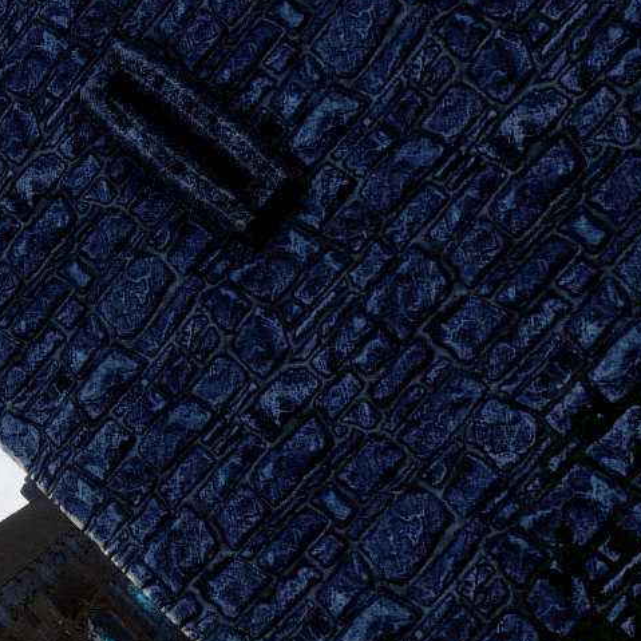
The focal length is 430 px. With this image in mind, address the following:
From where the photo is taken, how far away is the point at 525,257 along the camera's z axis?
4.09 metres

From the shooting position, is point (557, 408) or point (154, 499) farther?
point (154, 499)

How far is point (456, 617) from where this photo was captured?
4375 mm

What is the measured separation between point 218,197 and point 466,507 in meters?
3.78

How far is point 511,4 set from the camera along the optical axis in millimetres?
3926

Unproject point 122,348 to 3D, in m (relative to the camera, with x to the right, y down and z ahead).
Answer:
(-2.12, 0.29, 4.47)

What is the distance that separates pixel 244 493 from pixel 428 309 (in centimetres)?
261

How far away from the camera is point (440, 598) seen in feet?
14.4

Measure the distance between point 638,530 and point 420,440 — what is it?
2005 millimetres

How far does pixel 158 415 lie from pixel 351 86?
12.8ft

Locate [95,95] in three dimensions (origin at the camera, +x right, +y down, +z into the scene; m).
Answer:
(-2.31, -2.31, 4.06)

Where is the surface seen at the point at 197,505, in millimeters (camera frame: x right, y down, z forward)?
(-1284, 1885, 4517)

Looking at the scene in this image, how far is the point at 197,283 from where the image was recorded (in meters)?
4.35

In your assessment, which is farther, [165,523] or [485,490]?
[165,523]

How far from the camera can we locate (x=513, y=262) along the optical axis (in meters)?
4.10

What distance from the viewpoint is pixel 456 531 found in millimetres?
4318

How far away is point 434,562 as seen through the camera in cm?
436

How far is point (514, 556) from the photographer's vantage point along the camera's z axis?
14.1ft

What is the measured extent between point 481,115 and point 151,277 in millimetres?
3645

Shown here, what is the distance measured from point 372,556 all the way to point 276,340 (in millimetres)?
2275
